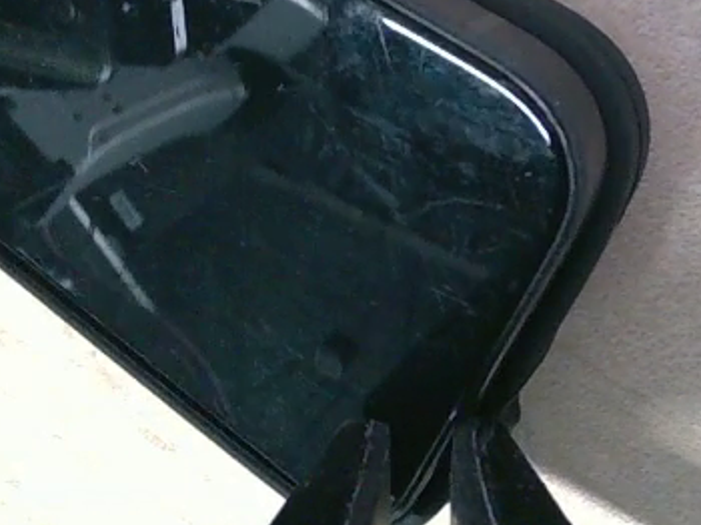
Between the point at 361,133 and the phone at 179,175, how far is it, in cm? 2.8 cm
Estimate how far from the lens the phone at 179,175 is. (in cm) 9.4 cm
depth of the point at 361,133
(in cm) 7.6 cm
